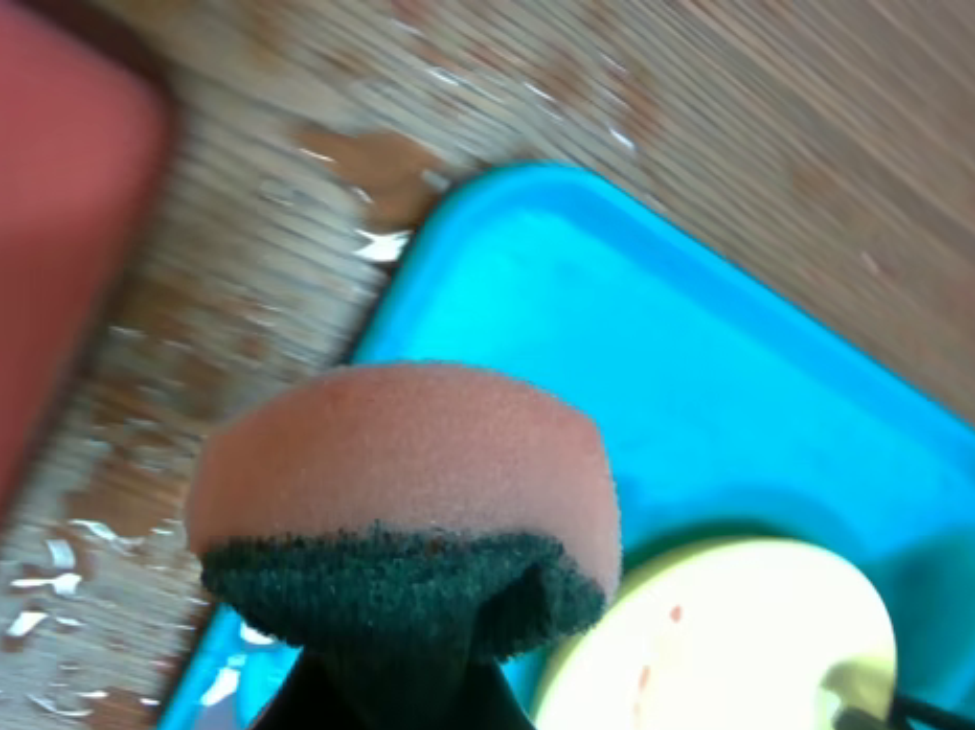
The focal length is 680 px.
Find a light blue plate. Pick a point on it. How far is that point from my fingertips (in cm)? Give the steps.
Where the fingertips would meet: at (386, 619), depth ≈ 9.5 cm
Light blue plate: at (775, 440), depth ≈ 29.8 cm
Ahead = object depth - fingertip depth = 29.8 - 9.5 = 20.3 cm
Right of the fingertips ≈ 16.9 cm
Down from the fingertips ≈ -0.7 cm
Total distance = √(ahead² + right² + down²) = √(20.3² + 16.9² + (-0.7)²) = 26.4 cm
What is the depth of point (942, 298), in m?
0.30
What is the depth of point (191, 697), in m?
0.26
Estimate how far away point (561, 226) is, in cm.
24.9
